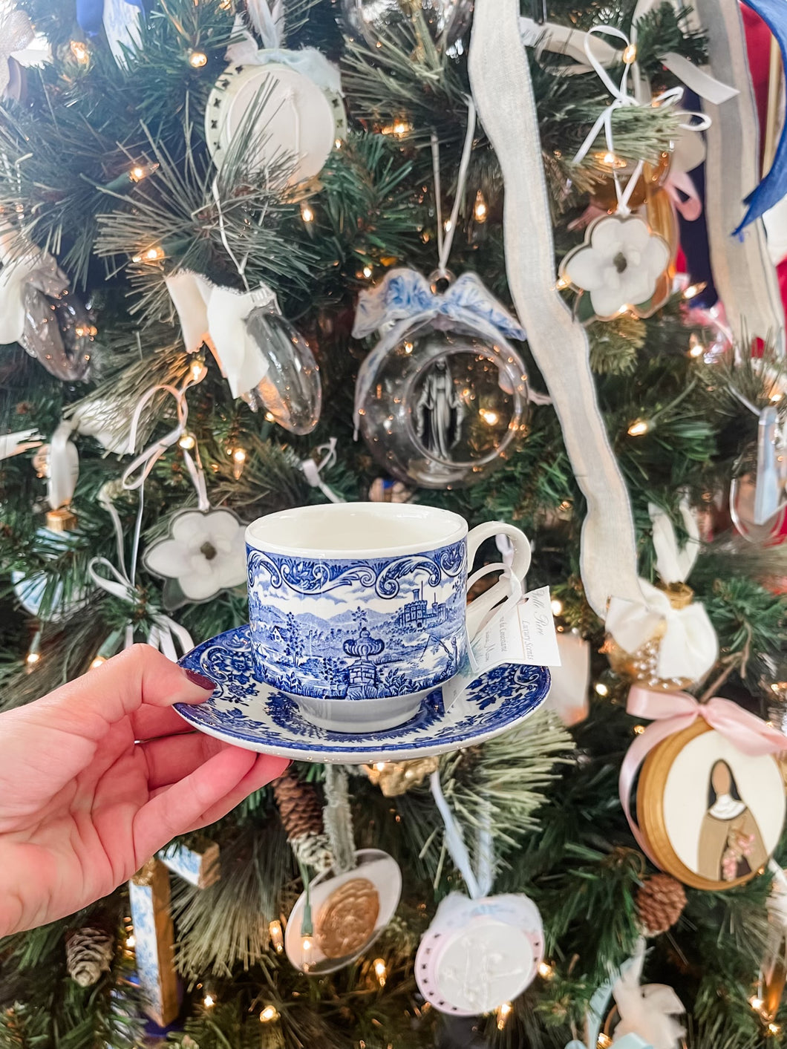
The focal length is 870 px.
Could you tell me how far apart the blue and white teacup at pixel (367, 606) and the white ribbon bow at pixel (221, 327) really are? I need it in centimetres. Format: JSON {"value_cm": 14.2}
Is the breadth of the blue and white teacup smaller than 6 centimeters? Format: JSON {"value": false}
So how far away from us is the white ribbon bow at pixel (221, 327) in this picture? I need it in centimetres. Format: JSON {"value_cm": 37.9}
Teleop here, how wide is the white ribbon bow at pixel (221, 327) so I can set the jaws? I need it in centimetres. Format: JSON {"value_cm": 5.8}
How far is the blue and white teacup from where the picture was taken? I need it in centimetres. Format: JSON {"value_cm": 33.0}
